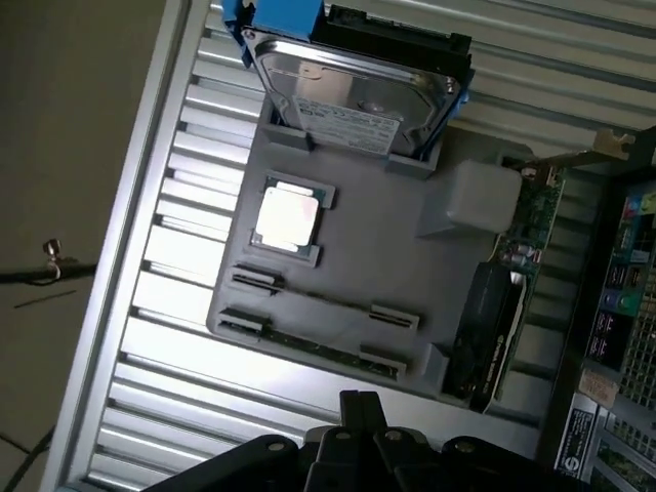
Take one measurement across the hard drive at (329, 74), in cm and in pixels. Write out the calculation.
True size ~ 10.6 cm
Endpoints: (246, 55), (459, 105)
Size in the image = sqrt((459 - 246)**2 + (105 - 55)**2) = 219 px
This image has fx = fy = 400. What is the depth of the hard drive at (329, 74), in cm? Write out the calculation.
Distance from the camera = focal length * true size / size in the image = 400 * 10.6 / 219 = 19.4 cm
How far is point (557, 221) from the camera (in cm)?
32.1
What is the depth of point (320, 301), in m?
0.299
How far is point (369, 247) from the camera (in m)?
0.316
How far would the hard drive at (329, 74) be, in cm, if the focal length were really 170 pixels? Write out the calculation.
Distance from the camera = focal length * true size / size in the image = 170 * 10.6 / 219 = 8.2 cm
